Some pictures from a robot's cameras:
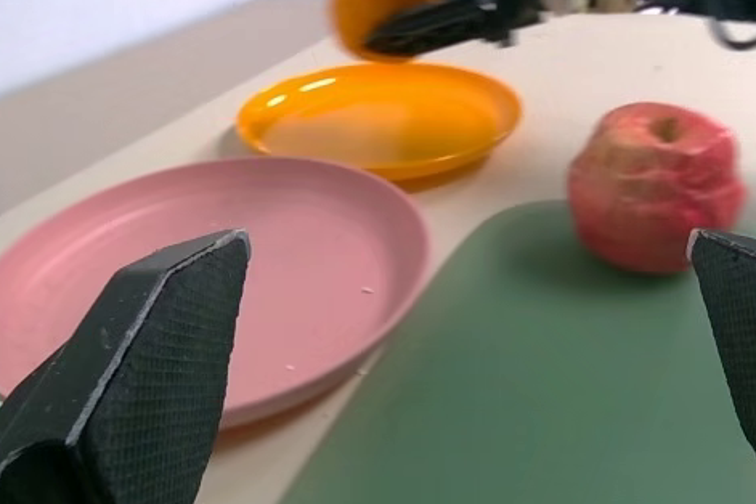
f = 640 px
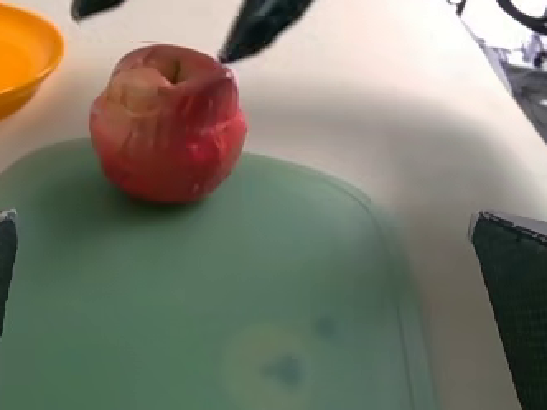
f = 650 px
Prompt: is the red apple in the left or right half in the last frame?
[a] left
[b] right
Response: [a]

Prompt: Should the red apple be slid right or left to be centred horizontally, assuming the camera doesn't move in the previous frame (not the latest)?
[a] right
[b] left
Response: [b]

